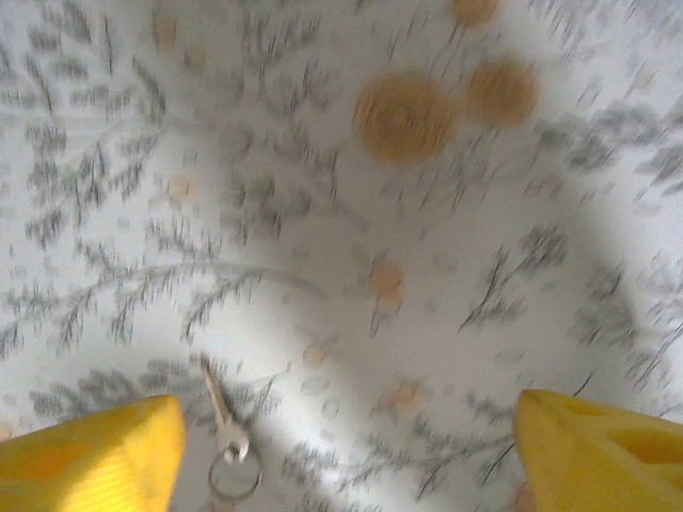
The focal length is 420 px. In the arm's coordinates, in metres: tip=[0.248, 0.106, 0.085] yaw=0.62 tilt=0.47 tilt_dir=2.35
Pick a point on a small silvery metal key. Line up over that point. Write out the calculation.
Small silvery metal key: at (231, 436)
Going straight down, the gripper lands at: (362, 348)
Error right in the picture ≈ -0.054 m
Error up in the picture ≈ -0.035 m
Picture right, in the arm's axes = (cos(yaw), sin(yaw)) = (cos(0.62), sin(0.62)) = (0.814, 0.581)
Picture up, in the arm's axes = (-sin(yaw), cos(yaw)) = (-0.581, 0.814)
Move = error right · picture right + error up · picture up = -0.054 · (0.814, 0.581) + (-0.035) · (-0.581, 0.814) = (-0.024, -0.060) m
New position = tip + move = (0.248, 0.106) + (-0.024, -0.060) = (0.224, 0.046) m
Length of the move = √((-0.024)² + (-0.060)²) = 0.065 m
Lined up before moving (within 0.02 m)? 0.065 ≥ 0.02, so no
